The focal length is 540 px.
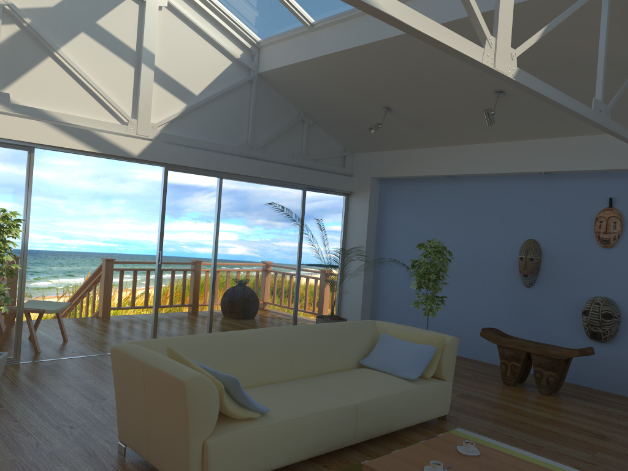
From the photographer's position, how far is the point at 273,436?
2.92 meters

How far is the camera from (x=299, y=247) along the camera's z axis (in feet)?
23.6

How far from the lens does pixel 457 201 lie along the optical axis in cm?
677

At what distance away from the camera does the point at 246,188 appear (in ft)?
21.6

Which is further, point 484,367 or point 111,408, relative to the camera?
point 484,367

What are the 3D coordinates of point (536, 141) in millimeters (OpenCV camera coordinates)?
(2404, -1009, 5865)

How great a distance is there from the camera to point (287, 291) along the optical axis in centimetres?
711

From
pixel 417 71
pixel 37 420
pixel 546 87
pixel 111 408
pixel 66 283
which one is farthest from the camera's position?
pixel 66 283

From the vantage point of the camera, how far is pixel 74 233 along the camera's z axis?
452 inches

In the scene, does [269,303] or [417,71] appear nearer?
[417,71]

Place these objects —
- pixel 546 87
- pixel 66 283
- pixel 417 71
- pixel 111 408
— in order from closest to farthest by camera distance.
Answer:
1. pixel 546 87
2. pixel 111 408
3. pixel 417 71
4. pixel 66 283

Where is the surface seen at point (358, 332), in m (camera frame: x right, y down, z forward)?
(0.36, 0.79, 4.46)

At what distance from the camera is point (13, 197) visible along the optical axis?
489 cm

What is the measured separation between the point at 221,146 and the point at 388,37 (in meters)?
2.28

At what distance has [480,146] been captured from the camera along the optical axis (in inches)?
250

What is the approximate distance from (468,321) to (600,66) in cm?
363

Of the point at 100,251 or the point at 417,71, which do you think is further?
the point at 100,251

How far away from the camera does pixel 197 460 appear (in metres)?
2.66

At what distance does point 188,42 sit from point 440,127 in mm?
2988

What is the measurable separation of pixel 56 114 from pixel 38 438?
118 inches

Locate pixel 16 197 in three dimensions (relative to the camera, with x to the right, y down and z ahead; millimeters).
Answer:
(-2683, -340, 4901)

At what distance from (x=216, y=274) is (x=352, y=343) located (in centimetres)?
251

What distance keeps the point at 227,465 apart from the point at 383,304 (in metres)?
5.01
